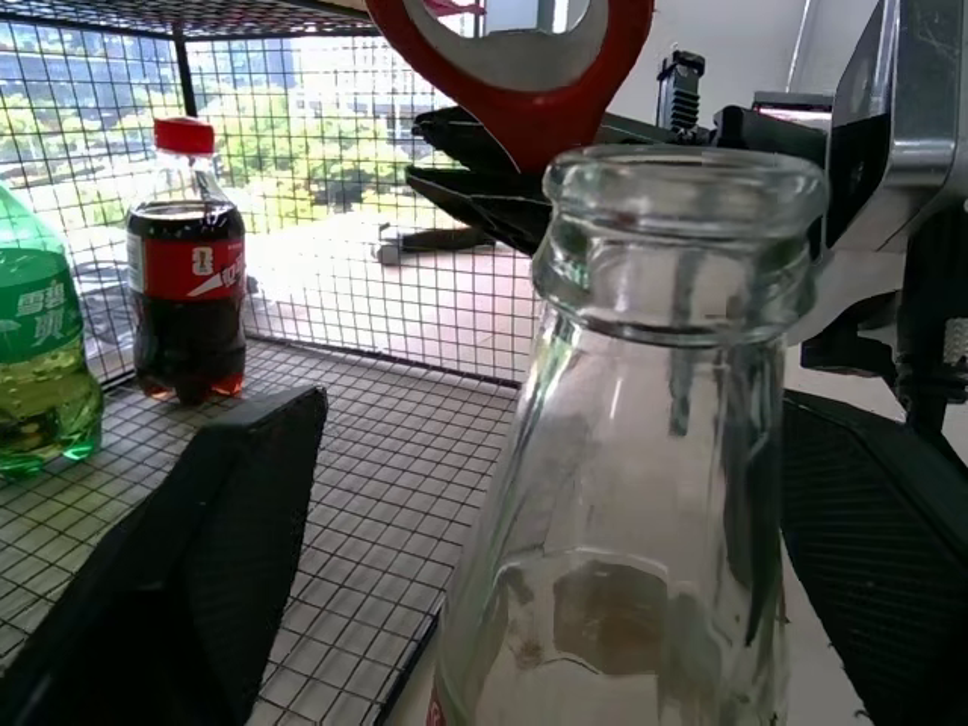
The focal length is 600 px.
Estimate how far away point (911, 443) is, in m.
0.072
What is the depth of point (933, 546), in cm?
6.1
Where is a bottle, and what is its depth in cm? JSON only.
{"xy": [186, 230], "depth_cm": 31.1}
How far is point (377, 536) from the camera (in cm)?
25.6
